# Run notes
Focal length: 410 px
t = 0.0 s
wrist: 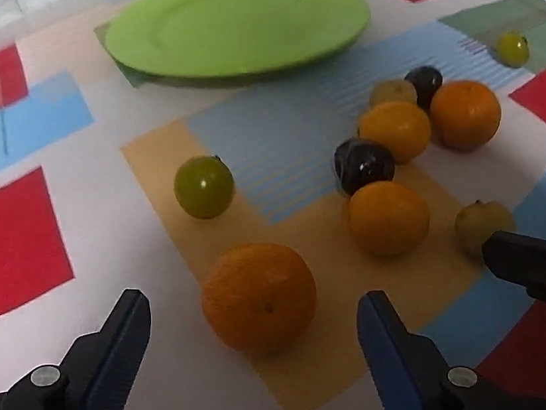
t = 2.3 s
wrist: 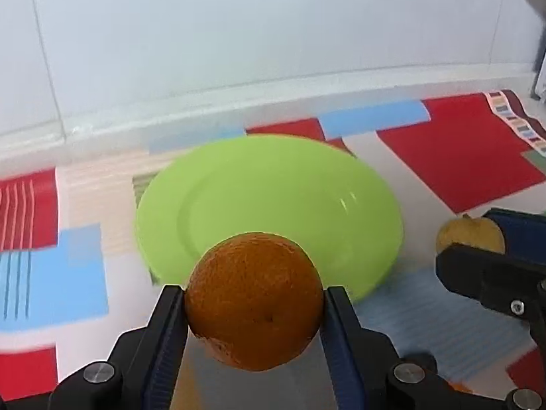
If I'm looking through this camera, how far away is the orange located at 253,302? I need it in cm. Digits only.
10
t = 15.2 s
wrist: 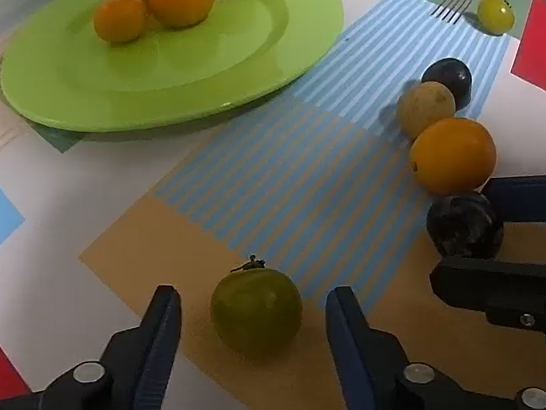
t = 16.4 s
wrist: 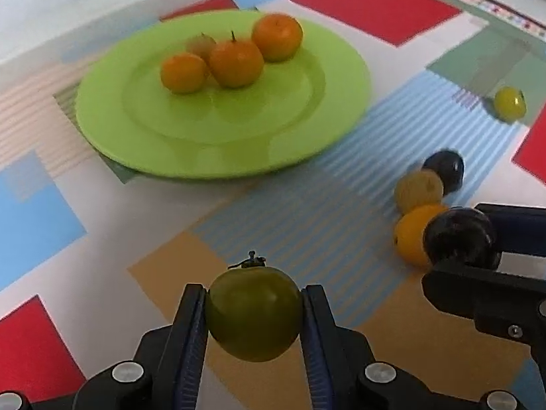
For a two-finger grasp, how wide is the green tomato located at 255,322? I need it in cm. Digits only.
3
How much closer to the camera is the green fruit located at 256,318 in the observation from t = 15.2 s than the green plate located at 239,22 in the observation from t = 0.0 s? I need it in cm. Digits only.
21
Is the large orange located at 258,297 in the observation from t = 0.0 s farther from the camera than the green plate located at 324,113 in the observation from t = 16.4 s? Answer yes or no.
no
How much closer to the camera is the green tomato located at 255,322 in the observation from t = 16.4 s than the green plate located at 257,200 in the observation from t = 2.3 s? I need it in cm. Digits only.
26
